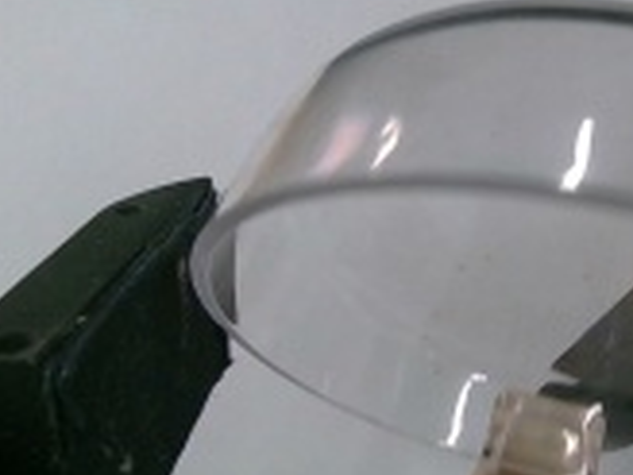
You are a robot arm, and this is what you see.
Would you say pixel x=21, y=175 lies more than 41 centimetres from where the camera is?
no
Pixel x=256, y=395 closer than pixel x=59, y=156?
yes
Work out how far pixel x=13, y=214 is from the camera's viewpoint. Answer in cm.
29.0
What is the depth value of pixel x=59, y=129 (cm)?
31.1
